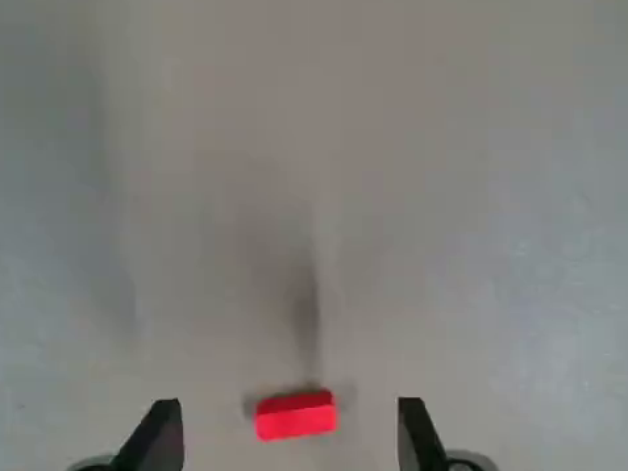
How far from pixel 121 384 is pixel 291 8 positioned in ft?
0.524

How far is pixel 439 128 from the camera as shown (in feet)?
0.611

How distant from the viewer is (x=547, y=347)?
197 mm

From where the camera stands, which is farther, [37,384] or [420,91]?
[37,384]

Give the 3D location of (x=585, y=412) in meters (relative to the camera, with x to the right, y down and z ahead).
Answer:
(0.108, 0.071, 0.200)

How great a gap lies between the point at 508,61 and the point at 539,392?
0.128m

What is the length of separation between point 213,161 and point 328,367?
0.092 metres

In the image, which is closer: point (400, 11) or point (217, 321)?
point (400, 11)

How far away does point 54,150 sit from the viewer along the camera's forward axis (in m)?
0.194

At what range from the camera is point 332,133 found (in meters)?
0.188

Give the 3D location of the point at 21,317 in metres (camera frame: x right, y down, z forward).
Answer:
(-0.116, 0.033, 0.203)

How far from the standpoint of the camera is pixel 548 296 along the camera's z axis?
0.636 feet

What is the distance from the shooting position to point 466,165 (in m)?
0.188

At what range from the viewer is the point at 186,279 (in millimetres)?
200

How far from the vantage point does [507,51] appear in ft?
0.594

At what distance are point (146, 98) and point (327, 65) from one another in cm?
6.8

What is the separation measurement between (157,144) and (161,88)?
0.020m

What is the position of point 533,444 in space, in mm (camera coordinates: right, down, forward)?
(89, 84, 203)

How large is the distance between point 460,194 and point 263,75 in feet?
0.277

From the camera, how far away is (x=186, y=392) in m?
0.206
